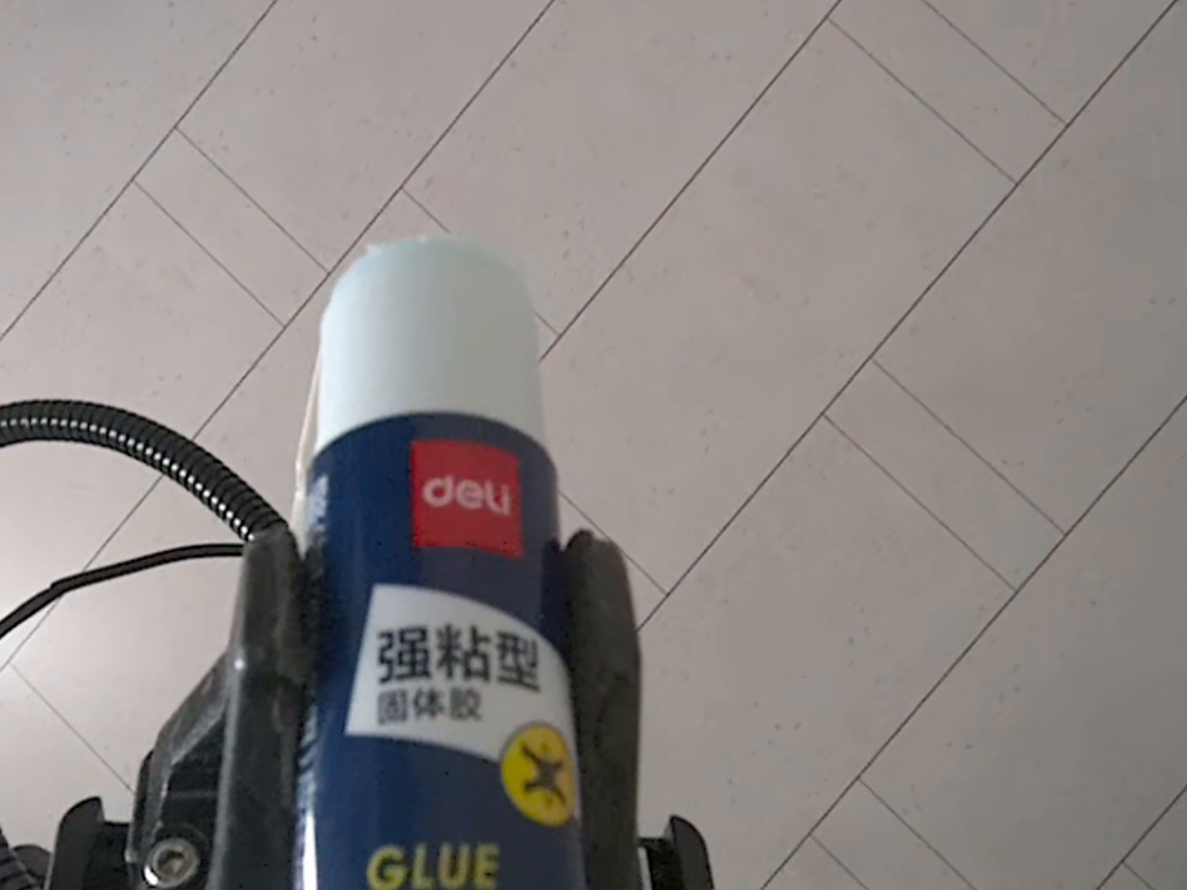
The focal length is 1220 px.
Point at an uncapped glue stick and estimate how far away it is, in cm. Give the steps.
Location: (436, 772)
Opposite edges: (295, 828), (580, 820)
Size in the image = √((580 − 295)² + (828 − 820)²) = 285 px
Actual size ≈ 2.3 cm
Depth = focal length × actual size / size in the image = 1220 × 2.3 / 285 = 9.8 cm
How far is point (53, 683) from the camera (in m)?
0.692
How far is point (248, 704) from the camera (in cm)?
10.9
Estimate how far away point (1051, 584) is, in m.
0.639
